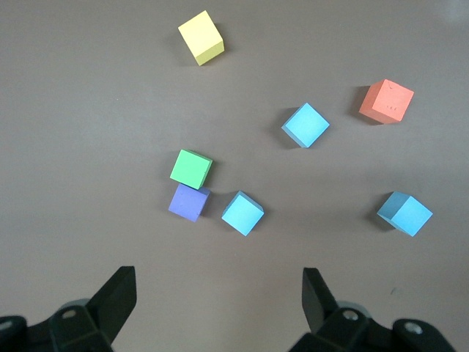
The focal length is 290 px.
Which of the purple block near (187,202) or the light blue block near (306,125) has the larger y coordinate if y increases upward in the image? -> the light blue block
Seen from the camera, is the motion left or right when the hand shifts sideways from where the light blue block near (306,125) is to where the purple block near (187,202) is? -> left
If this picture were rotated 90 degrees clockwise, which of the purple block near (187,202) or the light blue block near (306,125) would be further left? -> the purple block
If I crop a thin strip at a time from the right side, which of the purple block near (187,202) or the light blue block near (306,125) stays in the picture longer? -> the purple block
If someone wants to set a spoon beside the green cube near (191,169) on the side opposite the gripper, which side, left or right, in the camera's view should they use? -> left
